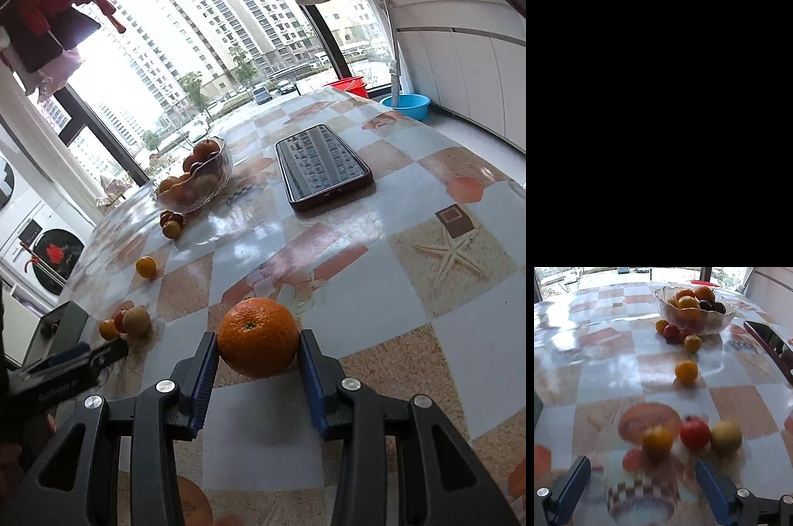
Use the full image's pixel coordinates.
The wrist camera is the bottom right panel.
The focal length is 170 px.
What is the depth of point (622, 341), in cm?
21.2
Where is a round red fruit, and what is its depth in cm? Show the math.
Location: (694, 432)
Edge pixels: (683, 443), (707, 424)
Apparent span = √((707 - 683)² + (443 - 424)²) = 31 px
Actual span ≈ 2.2 cm
Depth = focal length × actual span / apparent span = 170 × 2.2 / 31 = 12.1 cm
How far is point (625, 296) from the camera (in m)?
0.326
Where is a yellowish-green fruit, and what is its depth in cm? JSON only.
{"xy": [726, 436], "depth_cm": 11.1}
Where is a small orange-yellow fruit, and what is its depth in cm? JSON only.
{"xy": [657, 440], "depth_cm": 11.3}
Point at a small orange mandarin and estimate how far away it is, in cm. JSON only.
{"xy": [686, 371], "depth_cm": 15.2}
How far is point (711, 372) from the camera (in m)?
0.176
